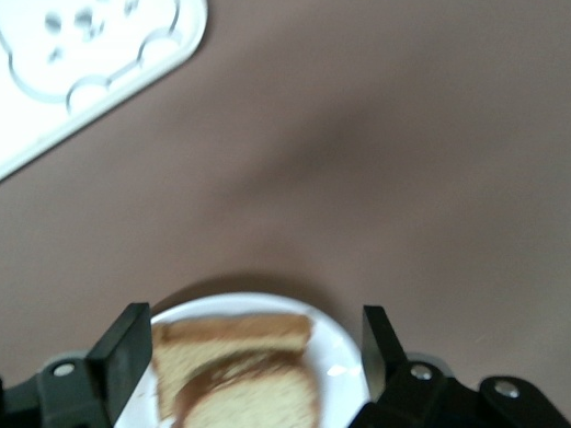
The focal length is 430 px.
> What's the along-axis gap between the gripper tips and the plate at [332, 354]? Measure in inches.
about 6.2 inches
> In the tool frame, what's the up-or-down component of the offset to the plate at [332, 354] from the tool axis? Measure in inches.
down by 4.2 inches
> In which direction and by how much should the end effector translate sideways to align with the plate at [332, 354]? Measure in inches.
right by 1.9 inches
